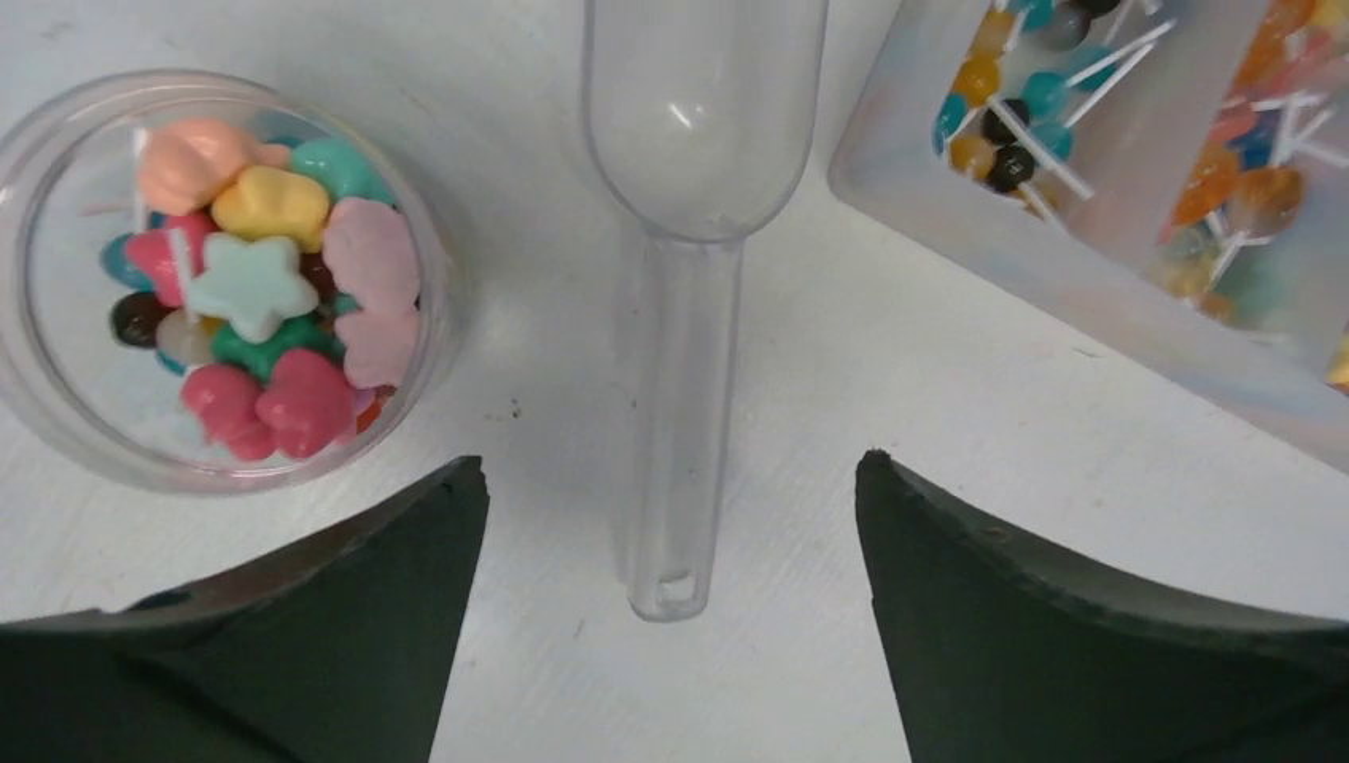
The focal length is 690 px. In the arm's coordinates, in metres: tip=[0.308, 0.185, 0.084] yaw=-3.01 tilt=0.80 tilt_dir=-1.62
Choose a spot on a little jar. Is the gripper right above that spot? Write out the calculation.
Little jar: at (96, 417)
Where the gripper would land: (635, 425)
Offset right in the picture: about -0.113 m
Offset up in the picture: about 0.014 m
Picture right, in the arm's axes = (cos(yaw), sin(yaw)) = (cos(-3.01), sin(-3.01)) = (-0.991, -0.131)
Picture up, in the arm's axes = (-sin(yaw), cos(yaw)) = (0.131, -0.991)
Move = offset right * picture right + offset up * picture up = -0.113 * (-0.991, -0.131) + 0.014 * (0.131, -0.991) = (0.114, 0.001) m
Target = tip + move = (0.308, 0.185) + (0.114, 0.001) = (0.422, 0.186) m
Distance to move = sqrt(0.114^2 + 0.001^2) = 0.114 m
Lined up (within 0.02 m)? 0.114 >= 0.02, so no
